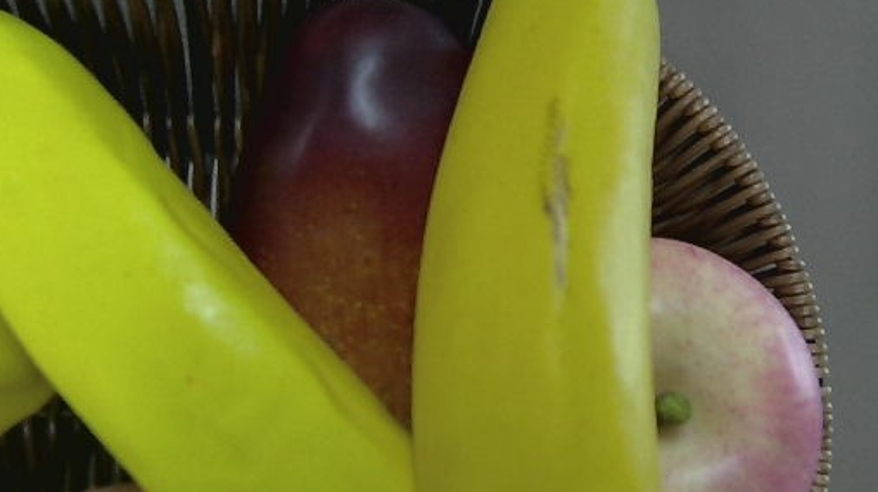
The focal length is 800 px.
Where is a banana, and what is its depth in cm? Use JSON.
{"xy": [533, 391], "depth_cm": 12.0}
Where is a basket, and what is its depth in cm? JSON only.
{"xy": [178, 23], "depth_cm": 20.3}
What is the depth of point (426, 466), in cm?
13.2
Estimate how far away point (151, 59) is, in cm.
20.7
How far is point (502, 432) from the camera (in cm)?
12.1
